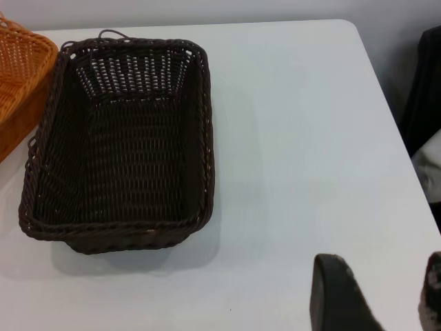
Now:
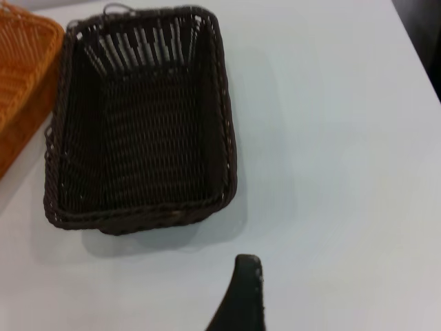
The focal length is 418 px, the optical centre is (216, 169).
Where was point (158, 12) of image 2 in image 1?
[151, 41]
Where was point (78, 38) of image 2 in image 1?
[72, 58]
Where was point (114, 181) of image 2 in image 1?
[90, 199]
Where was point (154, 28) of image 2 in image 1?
[145, 57]
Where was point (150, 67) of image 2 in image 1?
[138, 94]
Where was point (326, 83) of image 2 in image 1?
[305, 125]
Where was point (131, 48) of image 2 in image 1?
[122, 74]
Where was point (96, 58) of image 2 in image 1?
[87, 79]
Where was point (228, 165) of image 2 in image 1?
[205, 190]
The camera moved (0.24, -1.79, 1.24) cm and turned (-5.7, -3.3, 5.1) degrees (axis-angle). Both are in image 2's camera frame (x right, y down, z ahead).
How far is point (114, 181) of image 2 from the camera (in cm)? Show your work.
Same point in image 1: (90, 199)
Lens distortion: small
Without the rotation = (90, 199) rotated by (5.7, 3.3, -5.1) degrees = (117, 167)
Disparity in y = 167 − 181 = -14 px
Pixels from centre = 167 − 169 = -2 px
Depth = (focal length × move down − pixels from centre × move ahead) / disparity = (418 × (-1.79) − (-2) × 1.24) / (-14) = (-748.22 − (-2.48)) / (-14) = -745.74 / (-14) = 53.3 cm
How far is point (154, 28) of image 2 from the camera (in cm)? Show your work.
Same point in image 1: (145, 57)
Lens distortion: small
Without the rotation = (145, 57) rotated by (5.7, 3.3, -5.1) degrees = (156, 18)
Disparity in y = 18 − 28 = -10 px
Pixels from centre = 18 − 169 = -151 px
Depth = (focal length × move down − pixels from centre × move ahead) / disparity = (418 × (-1.79) − (-151) × 1.24) / (-10) = (-748.22 − (-187.24)) / (-10) = -560.98 / (-10) = 56.1 cm
